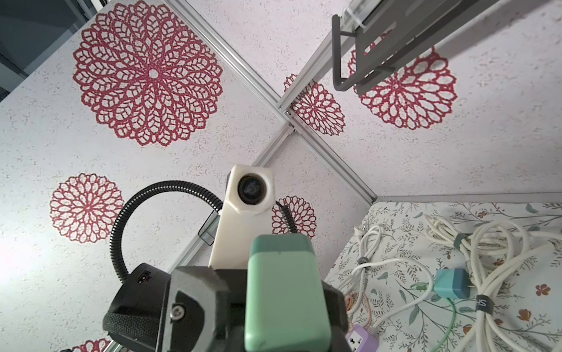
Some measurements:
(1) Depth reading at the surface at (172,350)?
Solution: 5.7 inches.
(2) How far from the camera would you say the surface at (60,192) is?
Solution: 27.0 inches.
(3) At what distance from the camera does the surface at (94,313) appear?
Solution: 26.9 inches.
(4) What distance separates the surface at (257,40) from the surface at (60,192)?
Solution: 24.3 inches.
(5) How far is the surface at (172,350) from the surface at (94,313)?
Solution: 28.7 inches.
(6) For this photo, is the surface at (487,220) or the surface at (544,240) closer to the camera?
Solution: The surface at (544,240).
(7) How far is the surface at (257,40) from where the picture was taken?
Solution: 27.3 inches.
